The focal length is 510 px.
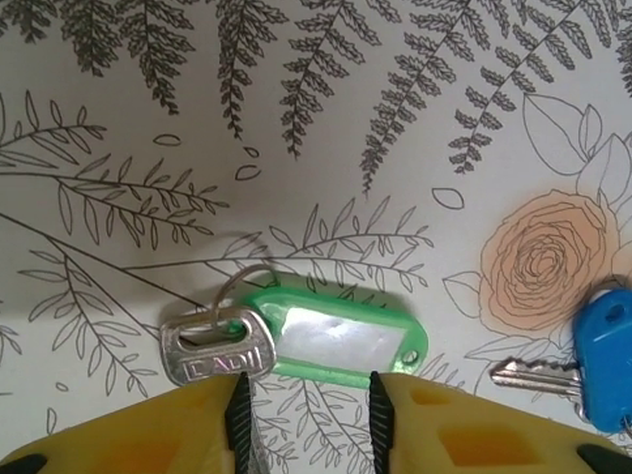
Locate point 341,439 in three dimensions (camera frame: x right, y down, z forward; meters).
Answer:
(0.007, 0.053, 0.136)

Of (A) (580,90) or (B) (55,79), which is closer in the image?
(B) (55,79)

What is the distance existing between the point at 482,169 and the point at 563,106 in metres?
0.023

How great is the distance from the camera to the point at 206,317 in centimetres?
11.2

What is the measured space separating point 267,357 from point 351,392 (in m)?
0.026

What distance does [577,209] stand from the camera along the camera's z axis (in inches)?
5.01

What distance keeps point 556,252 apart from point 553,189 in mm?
18

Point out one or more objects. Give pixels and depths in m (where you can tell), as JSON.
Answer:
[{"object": "green-tagged key", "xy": [331, 345], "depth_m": 0.122}, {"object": "blue-headed key", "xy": [613, 358], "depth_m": 0.142}, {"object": "silver key blade", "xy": [256, 453]}]

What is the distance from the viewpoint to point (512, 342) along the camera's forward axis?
138 millimetres

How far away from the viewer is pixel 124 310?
0.108 meters

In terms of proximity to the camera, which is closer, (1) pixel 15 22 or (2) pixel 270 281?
(1) pixel 15 22

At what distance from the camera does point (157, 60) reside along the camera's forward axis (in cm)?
9.1

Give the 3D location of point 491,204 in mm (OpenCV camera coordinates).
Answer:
(41, -8, 120)

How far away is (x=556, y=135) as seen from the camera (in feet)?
0.386

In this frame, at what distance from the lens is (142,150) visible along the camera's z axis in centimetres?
9.6

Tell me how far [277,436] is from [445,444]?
7.1cm

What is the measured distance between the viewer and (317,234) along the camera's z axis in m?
0.112

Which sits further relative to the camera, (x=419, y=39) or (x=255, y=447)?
(x=255, y=447)
